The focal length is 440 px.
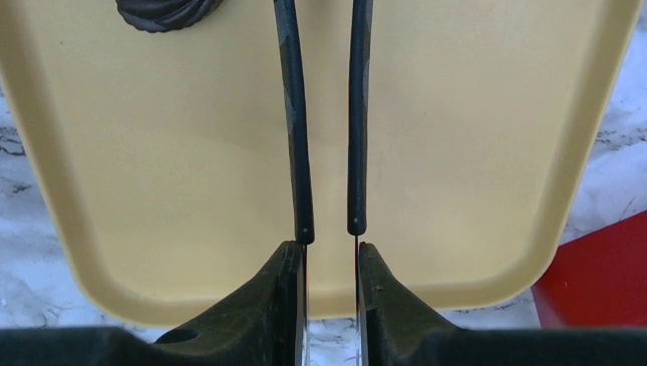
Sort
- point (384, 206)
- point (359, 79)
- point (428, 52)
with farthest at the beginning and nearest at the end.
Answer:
point (384, 206) → point (428, 52) → point (359, 79)

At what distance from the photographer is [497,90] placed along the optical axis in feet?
0.570

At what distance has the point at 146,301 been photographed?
21.2cm

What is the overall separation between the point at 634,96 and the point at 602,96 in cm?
2.9

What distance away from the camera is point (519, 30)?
0.162 metres

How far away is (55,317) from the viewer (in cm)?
21.9

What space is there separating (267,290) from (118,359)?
0.217 ft

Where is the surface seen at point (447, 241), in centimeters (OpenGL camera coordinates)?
(6.1, -2.9, -21.1)

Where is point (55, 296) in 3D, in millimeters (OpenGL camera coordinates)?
(-128, -54, -212)

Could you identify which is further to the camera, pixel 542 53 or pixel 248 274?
pixel 248 274

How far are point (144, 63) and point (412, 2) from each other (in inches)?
3.86

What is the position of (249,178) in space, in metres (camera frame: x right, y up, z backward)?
(-0.031, 0.002, -0.186)

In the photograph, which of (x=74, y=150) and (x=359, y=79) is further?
(x=74, y=150)

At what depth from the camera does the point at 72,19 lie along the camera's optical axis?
0.495ft

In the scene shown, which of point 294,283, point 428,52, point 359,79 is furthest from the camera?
point 428,52

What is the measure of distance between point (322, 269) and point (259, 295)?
12.0 cm

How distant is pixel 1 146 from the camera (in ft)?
0.571

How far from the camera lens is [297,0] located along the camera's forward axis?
15.3cm

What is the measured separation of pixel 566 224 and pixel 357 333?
0.128m

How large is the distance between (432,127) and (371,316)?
0.115m

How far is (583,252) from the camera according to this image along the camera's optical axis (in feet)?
0.704

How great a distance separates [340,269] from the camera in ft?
0.703

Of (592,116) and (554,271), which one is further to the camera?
(554,271)
